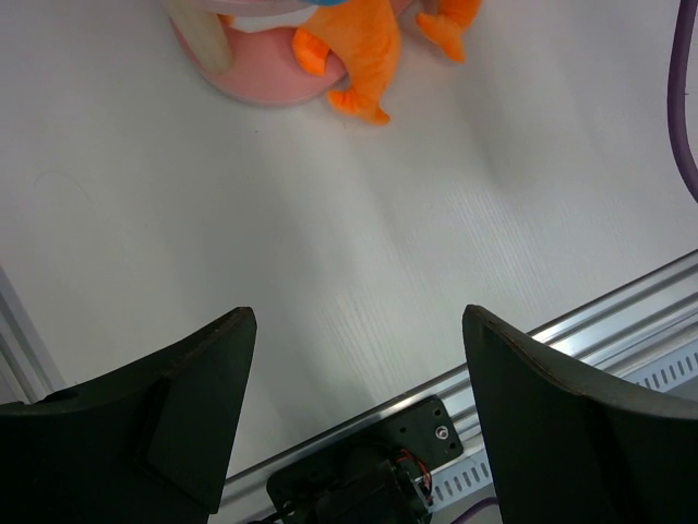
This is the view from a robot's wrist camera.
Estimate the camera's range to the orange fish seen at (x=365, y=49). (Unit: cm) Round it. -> I'd estimate 35 centimetres.
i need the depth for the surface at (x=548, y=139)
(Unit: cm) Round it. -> 44 centimetres from the camera.
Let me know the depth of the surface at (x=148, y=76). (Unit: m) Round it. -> It's roughly 0.40 metres from the lens.
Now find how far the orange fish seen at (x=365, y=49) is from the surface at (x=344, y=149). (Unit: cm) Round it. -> 10 centimetres
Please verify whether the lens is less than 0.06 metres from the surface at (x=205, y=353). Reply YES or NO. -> NO
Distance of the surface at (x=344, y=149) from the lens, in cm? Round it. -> Roughly 42 centimetres.
